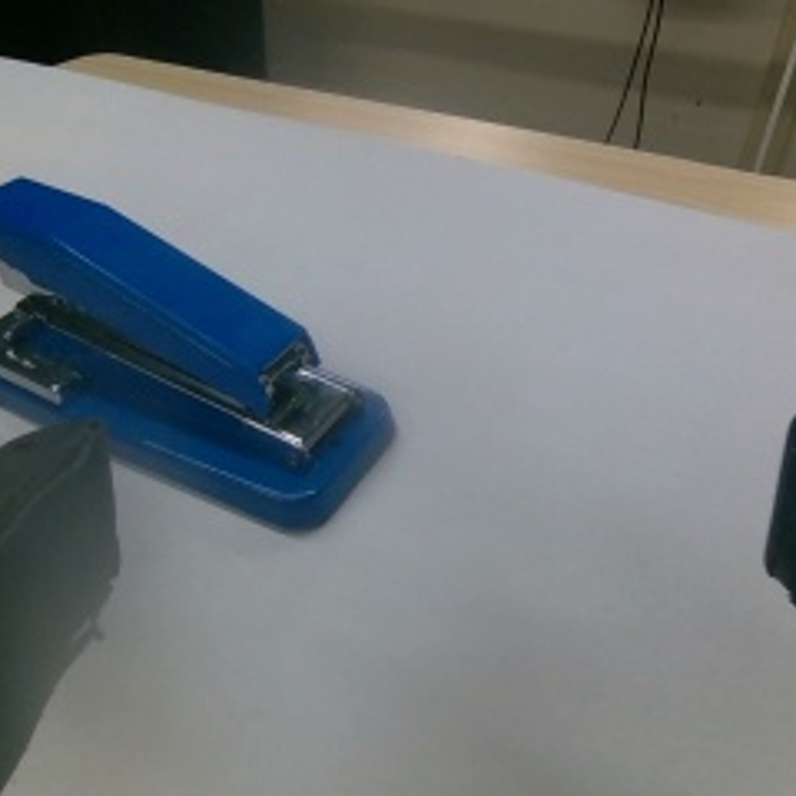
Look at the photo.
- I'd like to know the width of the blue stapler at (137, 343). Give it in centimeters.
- 5.7cm
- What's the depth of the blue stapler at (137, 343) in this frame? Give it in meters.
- 0.196m
